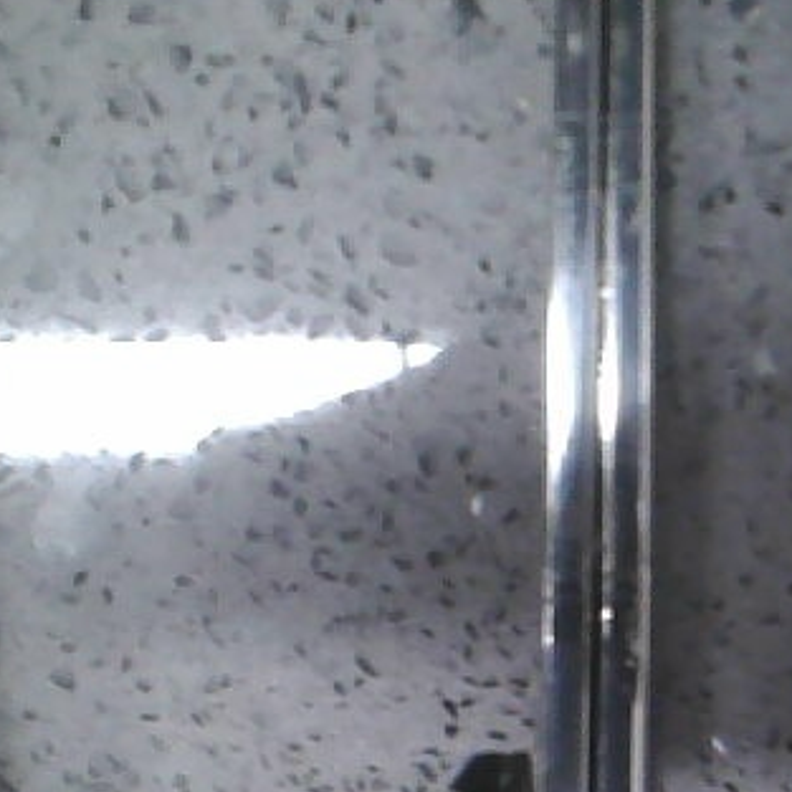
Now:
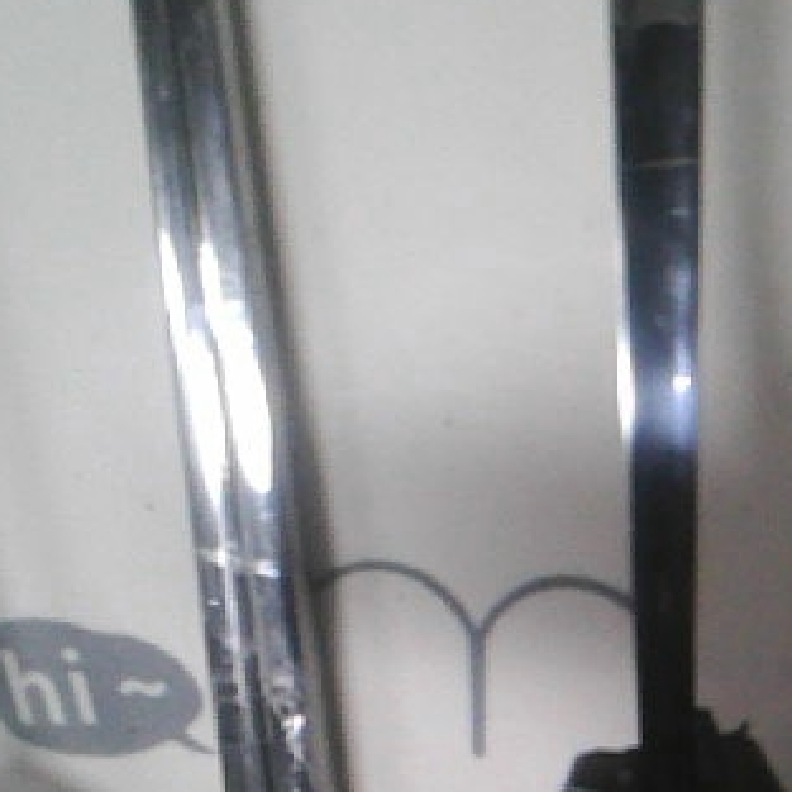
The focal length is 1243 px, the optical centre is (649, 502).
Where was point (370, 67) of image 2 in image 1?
out of view
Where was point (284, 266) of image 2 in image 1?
out of view
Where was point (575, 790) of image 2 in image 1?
on the gripper
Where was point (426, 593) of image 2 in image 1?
out of view
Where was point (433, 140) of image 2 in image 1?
out of view
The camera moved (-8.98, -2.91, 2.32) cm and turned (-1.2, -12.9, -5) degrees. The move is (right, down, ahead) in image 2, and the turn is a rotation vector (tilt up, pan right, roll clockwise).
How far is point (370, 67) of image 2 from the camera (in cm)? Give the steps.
In image 1: out of view, so can't triangulate
Estimated depth ≈ 12.2 cm
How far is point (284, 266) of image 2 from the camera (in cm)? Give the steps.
In image 1: out of view, so can't triangulate
Estimated depth ≈ 13.0 cm
